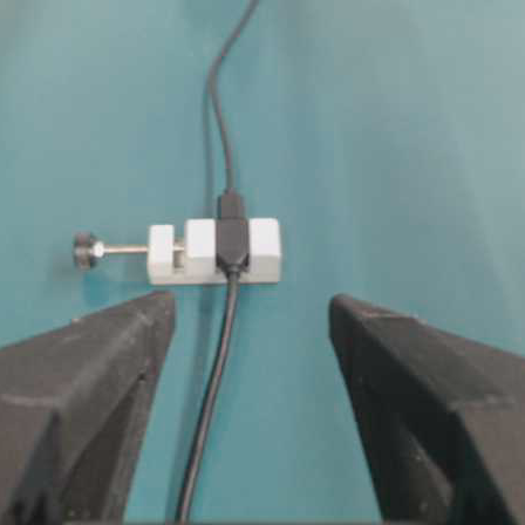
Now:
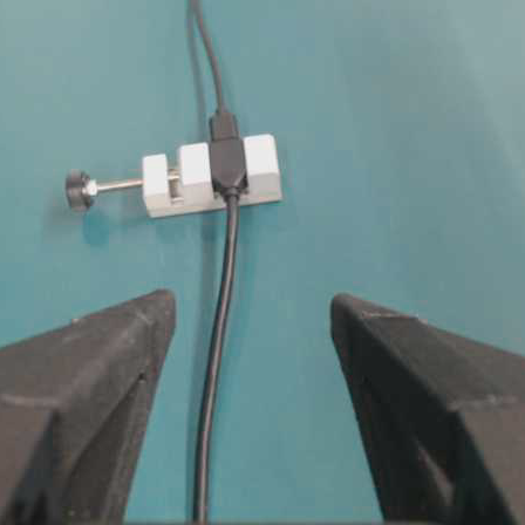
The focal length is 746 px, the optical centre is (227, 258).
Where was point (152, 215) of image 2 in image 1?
[153, 282]
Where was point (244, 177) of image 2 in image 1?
[246, 256]
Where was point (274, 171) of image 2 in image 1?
[276, 254]
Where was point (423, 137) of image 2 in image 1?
[419, 239]
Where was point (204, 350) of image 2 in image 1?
[191, 420]
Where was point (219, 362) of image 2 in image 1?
[206, 433]
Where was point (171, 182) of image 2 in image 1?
[176, 252]
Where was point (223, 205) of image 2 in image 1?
[223, 280]
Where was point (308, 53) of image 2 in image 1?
[316, 148]
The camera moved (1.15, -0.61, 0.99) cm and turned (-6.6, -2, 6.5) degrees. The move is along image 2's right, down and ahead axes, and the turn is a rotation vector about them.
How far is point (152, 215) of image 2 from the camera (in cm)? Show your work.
Match in image 1: (153, 282)
Lens distortion: small
Without the rotation = (153, 282) rotated by (6.6, 2, -6.5) degrees = (177, 203)
Parallax in x = 177 - 152 = 25 px
Pixels from centre = 177 - 227 = -50 px
Depth = (focal length * move right - pixels from centre * move ahead) / parallax = (746 * 1.15 - (-50) * 0.99) / 25 = (857.9 - (-49.5)) / 25 = 907.4 / 25 = 36.3 cm
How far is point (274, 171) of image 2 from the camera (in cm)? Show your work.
Match in image 1: (276, 254)
Lens distortion: small
Without the rotation = (276, 254) rotated by (6.6, 2, -6.5) degrees = (297, 161)
Parallax in x = 297 - 274 = 23 px
Pixels from centre = 297 - 227 = 70 px
Depth = (focal length * move right - pixels from centre * move ahead) / parallax = (746 * 1.15 - 70 * 0.99) / 23 = (857.9 - 69.3) / 23 = 788.6 / 23 = 34.3 cm
